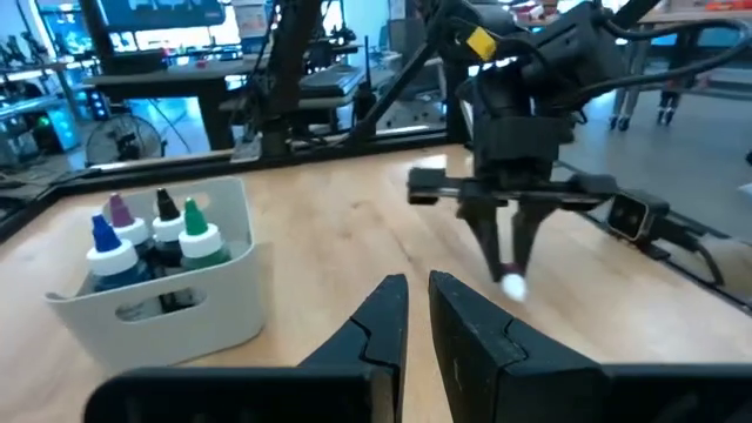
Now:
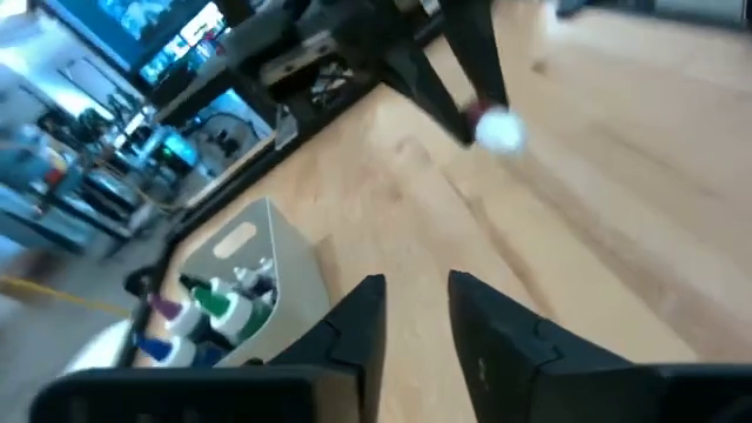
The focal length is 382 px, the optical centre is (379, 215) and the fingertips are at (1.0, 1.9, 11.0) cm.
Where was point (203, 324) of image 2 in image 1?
[150, 243]
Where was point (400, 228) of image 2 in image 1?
[344, 257]
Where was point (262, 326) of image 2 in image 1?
[222, 264]
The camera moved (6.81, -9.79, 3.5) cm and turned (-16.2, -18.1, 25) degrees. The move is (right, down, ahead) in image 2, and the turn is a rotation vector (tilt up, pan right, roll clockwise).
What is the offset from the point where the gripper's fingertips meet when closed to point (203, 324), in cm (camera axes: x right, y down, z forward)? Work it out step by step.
Match in image 1: (150, 243)
Lens distortion: small
With the camera's turn undone = (150, 243) rotated by (16.2, 18.1, -25) degrees = (297, 199)
Disparity in y = 199 - 324 = -125 px
Pixels from centre = 199 - 215 = -16 px
Depth = (focal length * move down - pixels from centre * move ahead) / disparity = (382 * (-9.79) - (-16) * 3.5) / (-125) = (-3739.78 - (-56)) / (-125) = -3683.78 / (-125) = 29.5 cm
Right of the camera = (x - centre x) * depth / focal length = (203 - 379) * 29.5 / 382 = -13.6 cm
Down from the camera = (y - centre y) * depth / focal length = (324 - 215) * 29.5 / 382 = 8.4 cm
Offset = (right, down, depth) - fingertips = (-13.6, 8.4, 29.5) - (1.0, 1.9, 11.0) = (-14.6, 6.5, 18.5) cm
Between the fingers? no
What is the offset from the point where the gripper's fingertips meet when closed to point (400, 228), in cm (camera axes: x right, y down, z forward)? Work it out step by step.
Match in image 1: (344, 257)
Lens distortion: small
With the camera's turn undone = (344, 257) rotated by (16.2, 18.1, -25) degrees = (461, 135)
Disparity in y = 135 - 228 = -93 px
Pixels from centre = 135 - 215 = -80 px
Depth = (focal length * move down - pixels from centre * move ahead) / disparity = (382 * (-9.79) - (-80) * 3.5) / (-93) = (-3739.78 - (-280)) / (-93) = -3459.78 / (-93) = 37.2 cm
Right of the camera = (x - centre x) * depth / focal length = (400 - 379) * 37.2 / 382 = 2.0 cm
Down from the camera = (y - centre y) * depth / focal length = (228 - 215) * 37.2 / 382 = 1.3 cm
Offset = (right, down, depth) - fingertips = (2.0, 1.3, 37.2) - (1.0, 1.9, 11.0) = (1.0, -0.6, 26.2) cm
Between the fingers? no
